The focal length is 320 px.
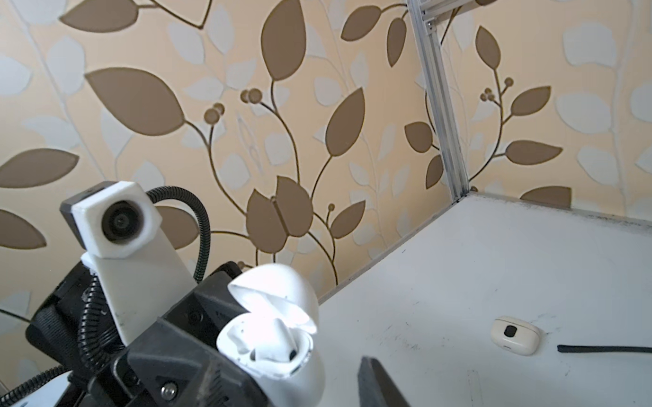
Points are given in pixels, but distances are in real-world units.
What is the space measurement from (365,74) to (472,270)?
42.9cm

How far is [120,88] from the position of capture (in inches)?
18.99

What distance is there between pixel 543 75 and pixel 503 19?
4.80 inches

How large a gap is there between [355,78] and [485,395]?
56.7 cm

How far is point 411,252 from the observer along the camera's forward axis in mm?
712

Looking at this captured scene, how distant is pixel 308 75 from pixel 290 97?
0.056 metres

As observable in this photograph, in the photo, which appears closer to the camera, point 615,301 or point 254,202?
point 615,301

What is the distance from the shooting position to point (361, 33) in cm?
69.0

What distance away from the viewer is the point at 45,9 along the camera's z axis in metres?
0.418

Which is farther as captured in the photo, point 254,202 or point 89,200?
point 254,202

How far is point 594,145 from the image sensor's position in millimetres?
613

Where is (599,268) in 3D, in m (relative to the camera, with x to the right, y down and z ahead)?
(0.406, 0.090, 0.533)

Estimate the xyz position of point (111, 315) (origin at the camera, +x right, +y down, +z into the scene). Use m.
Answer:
(-0.134, 0.065, 0.186)

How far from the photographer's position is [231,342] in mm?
130

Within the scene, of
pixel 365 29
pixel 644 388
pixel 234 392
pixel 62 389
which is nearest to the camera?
pixel 234 392

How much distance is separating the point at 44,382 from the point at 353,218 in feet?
1.972

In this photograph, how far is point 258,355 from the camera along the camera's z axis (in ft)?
0.396

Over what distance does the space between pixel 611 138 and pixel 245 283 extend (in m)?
0.691

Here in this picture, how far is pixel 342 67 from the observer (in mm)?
679

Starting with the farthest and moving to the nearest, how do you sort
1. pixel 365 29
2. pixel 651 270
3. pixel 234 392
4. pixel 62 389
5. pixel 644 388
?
pixel 365 29 → pixel 651 270 → pixel 644 388 → pixel 62 389 → pixel 234 392

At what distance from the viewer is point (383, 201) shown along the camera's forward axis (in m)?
0.798

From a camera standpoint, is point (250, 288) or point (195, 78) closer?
point (250, 288)

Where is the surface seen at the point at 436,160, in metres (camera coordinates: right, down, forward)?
(0.278, -0.105, 0.860)
